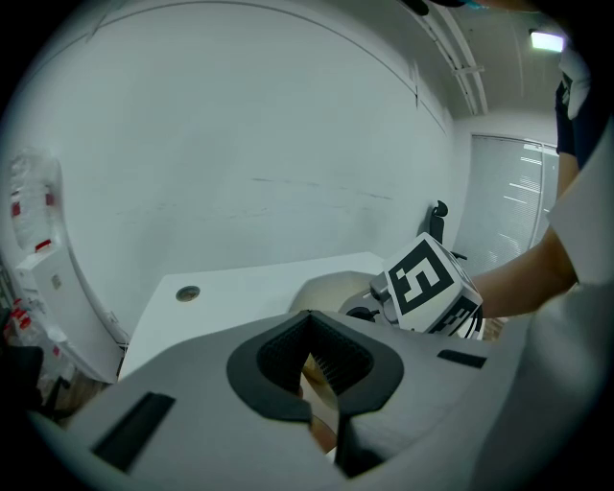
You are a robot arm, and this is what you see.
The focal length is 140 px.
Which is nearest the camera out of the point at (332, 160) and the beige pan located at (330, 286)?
the beige pan located at (330, 286)
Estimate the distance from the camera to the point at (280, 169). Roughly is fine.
approximately 64 centimeters
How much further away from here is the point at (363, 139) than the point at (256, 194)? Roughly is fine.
approximately 16 centimeters
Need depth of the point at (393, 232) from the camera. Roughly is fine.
approximately 121 centimeters
